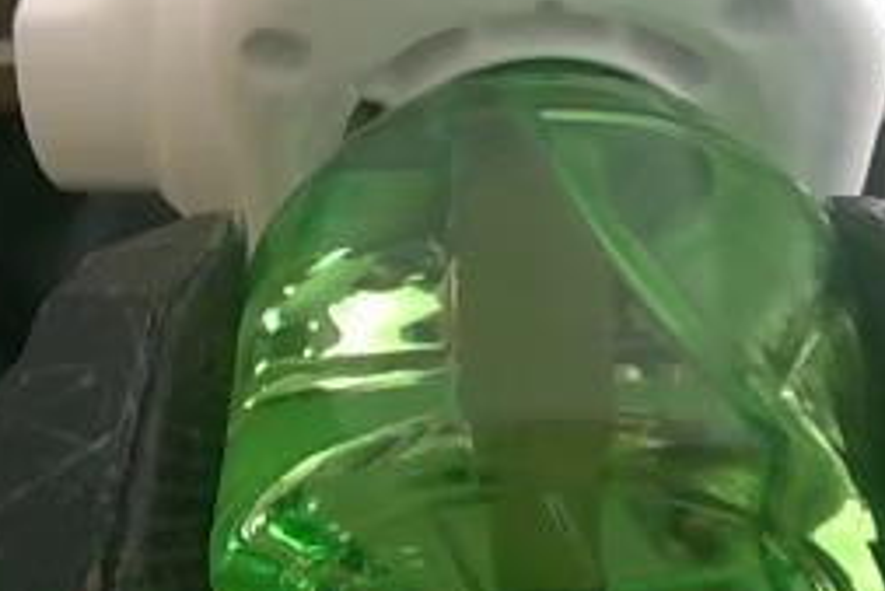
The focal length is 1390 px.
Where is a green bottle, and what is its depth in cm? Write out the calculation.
Position in the image: (543, 515)
Edge pixels: (229, 452), (855, 383)
Size in pixels = √((855 - 229)² + (452 - 383)²) = 630 px
Actual size ≈ 3.9 cm
Distance = focal length × actual size / size in pixels = 1390 × 3.9 / 630 = 8.6 cm
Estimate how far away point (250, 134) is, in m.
0.106
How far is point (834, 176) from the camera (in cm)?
10.7
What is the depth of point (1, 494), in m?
0.067
